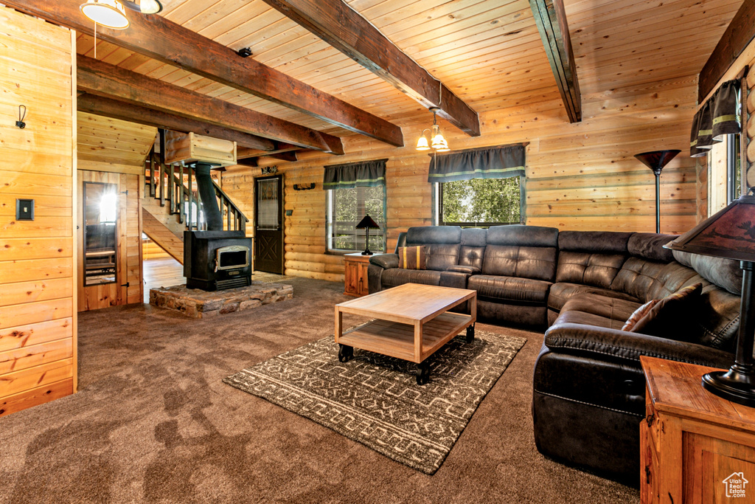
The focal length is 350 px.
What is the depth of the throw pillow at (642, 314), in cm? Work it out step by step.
Edges: (653, 299), (623, 330)
Real span: about 22.7 cm
Apparent span = sqrt((653 - 623)^2 + (330 - 299)^2) = 43 px
Distance from the camera = focal length * real span / apparent span = 350 * 22.7 / 43 = 184.8 cm
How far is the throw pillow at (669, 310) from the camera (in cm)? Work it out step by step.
Edges: (632, 329), (695, 329)
Real span: about 27.7 cm
Apparent span = 695 - 632 = 63 px
Distance from the camera = focal length * real span / apparent span = 350 * 27.7 / 63 = 153.9 cm
